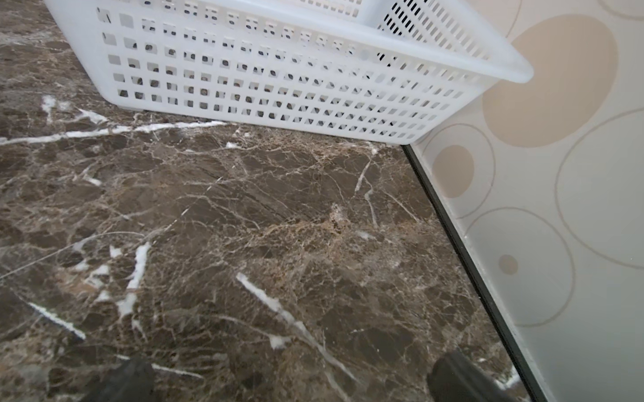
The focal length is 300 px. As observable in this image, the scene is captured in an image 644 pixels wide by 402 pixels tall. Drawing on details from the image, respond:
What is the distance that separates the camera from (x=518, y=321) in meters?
0.296

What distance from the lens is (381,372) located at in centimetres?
17.4

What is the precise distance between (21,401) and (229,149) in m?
0.170

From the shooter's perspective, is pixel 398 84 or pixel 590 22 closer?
pixel 398 84

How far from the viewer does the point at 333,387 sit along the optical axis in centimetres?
15.8

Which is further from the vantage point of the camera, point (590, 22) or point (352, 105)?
point (590, 22)

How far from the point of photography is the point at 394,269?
0.723 ft

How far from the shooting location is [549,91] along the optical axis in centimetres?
28.2

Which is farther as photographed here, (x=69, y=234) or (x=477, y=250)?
(x=477, y=250)

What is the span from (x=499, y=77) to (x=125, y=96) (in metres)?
0.262

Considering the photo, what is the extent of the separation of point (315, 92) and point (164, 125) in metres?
0.115

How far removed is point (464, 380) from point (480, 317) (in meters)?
0.159

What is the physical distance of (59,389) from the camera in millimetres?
113

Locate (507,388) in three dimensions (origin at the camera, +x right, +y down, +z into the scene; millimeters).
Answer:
(115, 110, 200)

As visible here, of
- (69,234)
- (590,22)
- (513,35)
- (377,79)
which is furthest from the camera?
(513,35)

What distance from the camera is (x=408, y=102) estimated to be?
0.243 metres

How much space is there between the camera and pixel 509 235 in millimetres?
307

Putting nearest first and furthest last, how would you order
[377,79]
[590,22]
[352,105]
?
1. [377,79]
2. [352,105]
3. [590,22]

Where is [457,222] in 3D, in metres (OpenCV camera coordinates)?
(0.151, 0.023, 0.354)

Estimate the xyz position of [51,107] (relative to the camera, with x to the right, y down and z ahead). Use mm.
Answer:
(-185, -60, 185)

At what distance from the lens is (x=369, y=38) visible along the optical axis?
172 mm

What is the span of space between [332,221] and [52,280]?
0.548 ft

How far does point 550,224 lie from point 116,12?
345 mm
